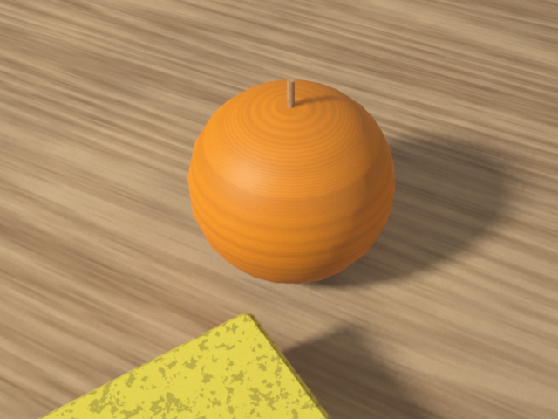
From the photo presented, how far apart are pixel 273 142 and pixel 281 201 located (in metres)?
0.018

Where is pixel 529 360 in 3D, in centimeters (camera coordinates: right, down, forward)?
(8.4, 5.1, 24.2)

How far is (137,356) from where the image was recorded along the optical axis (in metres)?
0.246

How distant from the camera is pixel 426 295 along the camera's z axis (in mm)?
262

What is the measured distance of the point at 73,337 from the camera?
25.2 cm

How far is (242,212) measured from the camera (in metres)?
0.226

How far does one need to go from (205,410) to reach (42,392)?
0.071 meters

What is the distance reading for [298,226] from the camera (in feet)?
0.732

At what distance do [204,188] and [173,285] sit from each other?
0.164ft

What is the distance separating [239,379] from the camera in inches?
7.99

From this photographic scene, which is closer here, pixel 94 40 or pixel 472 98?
pixel 472 98

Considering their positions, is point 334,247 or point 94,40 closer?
point 334,247

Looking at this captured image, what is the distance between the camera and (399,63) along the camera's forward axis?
14.31 inches

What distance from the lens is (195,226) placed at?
0.943 ft

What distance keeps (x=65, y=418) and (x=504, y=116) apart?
234mm

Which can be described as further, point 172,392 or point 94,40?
point 94,40

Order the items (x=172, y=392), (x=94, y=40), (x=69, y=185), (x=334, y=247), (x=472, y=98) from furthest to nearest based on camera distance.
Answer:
(x=94, y=40), (x=472, y=98), (x=69, y=185), (x=334, y=247), (x=172, y=392)

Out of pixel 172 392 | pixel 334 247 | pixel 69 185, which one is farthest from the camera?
pixel 69 185

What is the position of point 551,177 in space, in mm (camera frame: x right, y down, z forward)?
(115, -13, 304)

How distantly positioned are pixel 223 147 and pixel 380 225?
5.9 cm

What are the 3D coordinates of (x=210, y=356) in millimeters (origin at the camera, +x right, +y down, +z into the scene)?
(-20, 42, 208)

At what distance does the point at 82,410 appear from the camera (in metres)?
0.197
